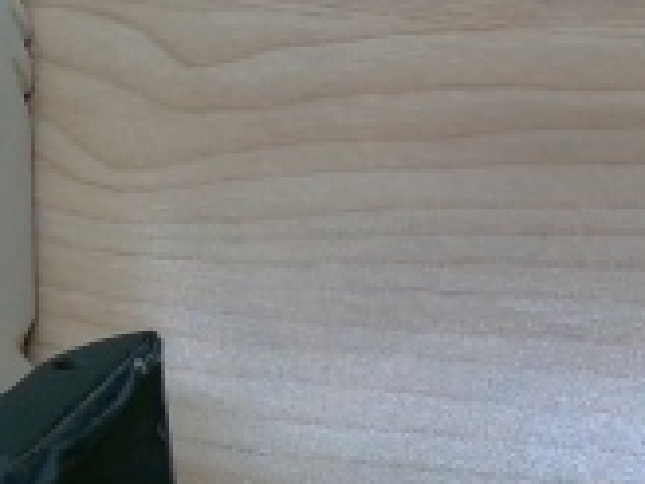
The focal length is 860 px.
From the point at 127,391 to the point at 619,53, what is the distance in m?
0.103

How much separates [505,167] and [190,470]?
0.068 meters

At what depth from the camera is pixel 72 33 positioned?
19.1 cm

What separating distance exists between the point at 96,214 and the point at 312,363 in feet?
0.177

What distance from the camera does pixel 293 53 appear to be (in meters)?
0.167

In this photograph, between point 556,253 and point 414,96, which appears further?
point 414,96

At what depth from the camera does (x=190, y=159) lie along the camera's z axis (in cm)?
16.1

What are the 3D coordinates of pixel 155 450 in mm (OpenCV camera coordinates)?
(-16, 21, 86)

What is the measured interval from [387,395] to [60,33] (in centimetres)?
11.3

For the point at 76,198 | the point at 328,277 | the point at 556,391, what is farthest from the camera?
the point at 76,198

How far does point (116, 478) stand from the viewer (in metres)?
0.078

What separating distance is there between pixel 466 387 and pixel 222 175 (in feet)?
0.201

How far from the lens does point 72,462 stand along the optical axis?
0.236ft

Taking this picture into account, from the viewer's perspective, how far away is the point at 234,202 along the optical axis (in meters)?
0.152

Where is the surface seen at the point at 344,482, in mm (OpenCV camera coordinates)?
(3, 34, 119)

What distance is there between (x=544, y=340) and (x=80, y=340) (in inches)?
3.00

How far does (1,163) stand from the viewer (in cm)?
16.1

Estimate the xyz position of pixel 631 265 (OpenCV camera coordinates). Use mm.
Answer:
(46, 3, 122)

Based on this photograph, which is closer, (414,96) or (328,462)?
(328,462)

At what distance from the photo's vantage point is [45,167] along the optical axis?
0.172 metres

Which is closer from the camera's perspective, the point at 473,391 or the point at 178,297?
the point at 473,391

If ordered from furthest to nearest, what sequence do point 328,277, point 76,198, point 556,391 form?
point 76,198 > point 328,277 > point 556,391

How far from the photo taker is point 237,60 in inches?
6.71
